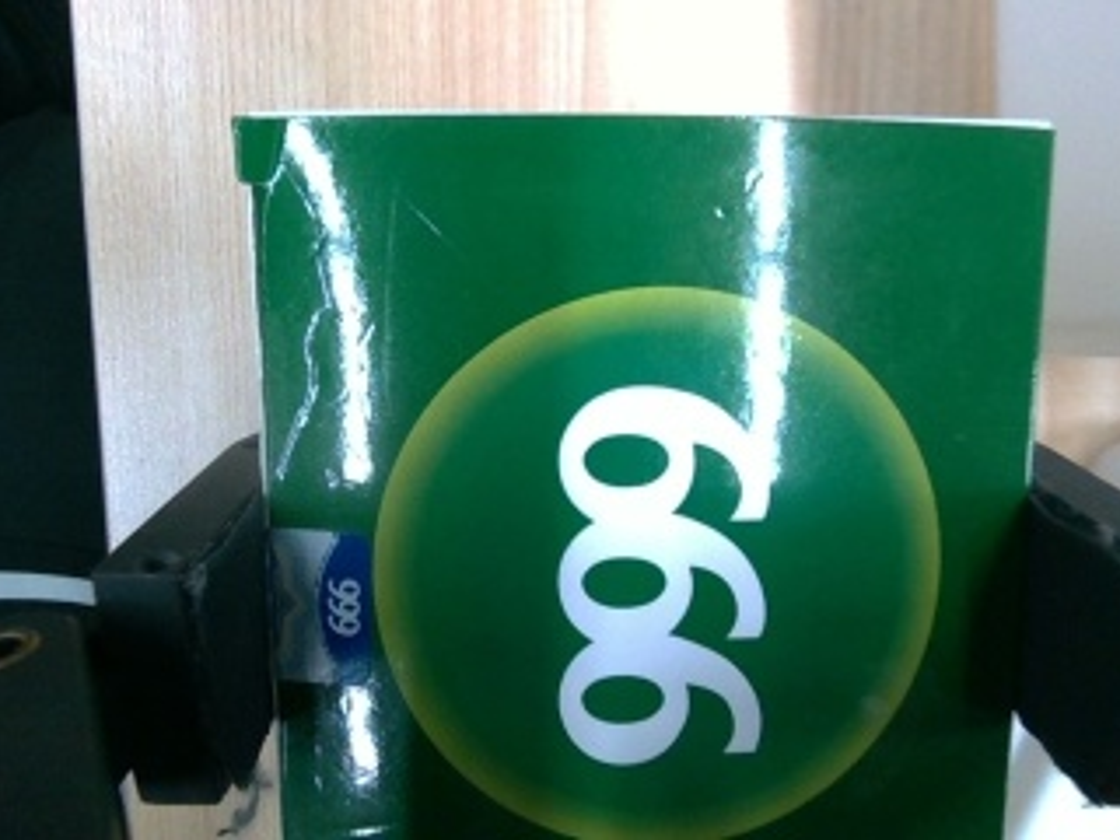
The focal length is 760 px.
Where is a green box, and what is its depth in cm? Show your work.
Pixel: (652, 334)
Endpoints: (268, 474), (1028, 479)
Size in pixels = sqrt((1028 - 268)^2 + (479 - 474)^2) = 760 px
Actual size ≈ 7.7 cm
Depth = focal length * actual size / size in pixels = 760 * 7.7 / 760 = 7.7 cm
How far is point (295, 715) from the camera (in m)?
0.079
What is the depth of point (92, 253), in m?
0.174
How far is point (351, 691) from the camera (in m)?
0.079
